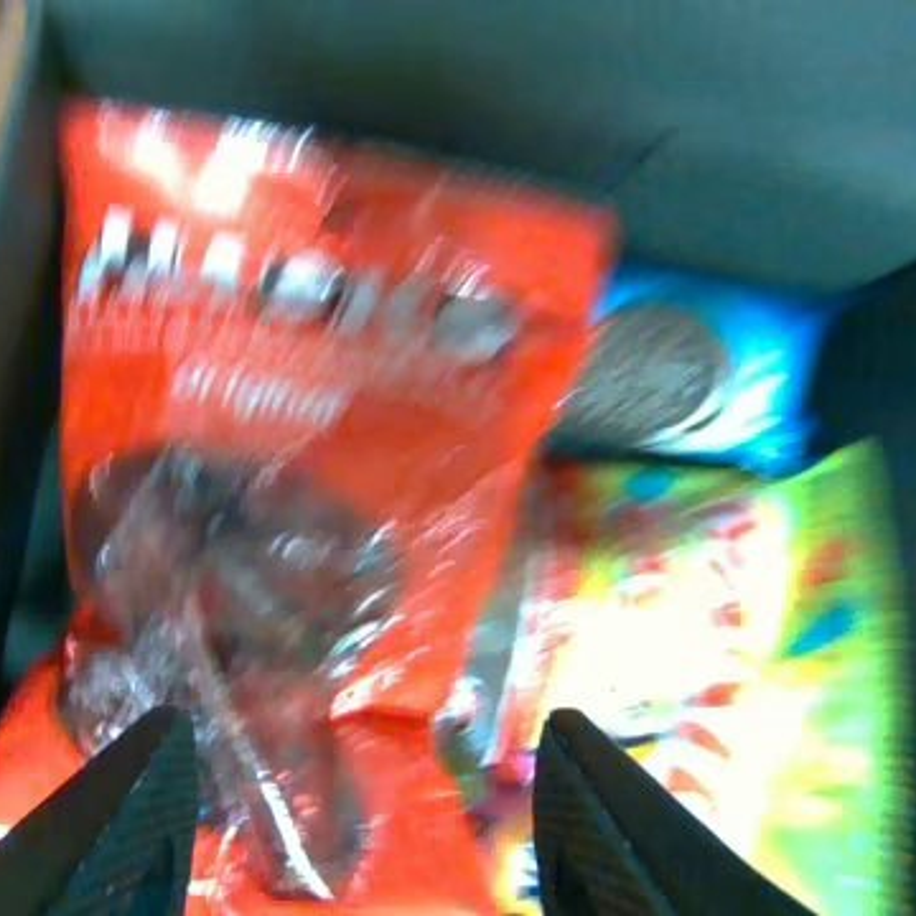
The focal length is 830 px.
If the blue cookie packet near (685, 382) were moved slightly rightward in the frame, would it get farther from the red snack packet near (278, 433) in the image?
yes
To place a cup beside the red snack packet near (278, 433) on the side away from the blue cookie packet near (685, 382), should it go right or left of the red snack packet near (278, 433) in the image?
left
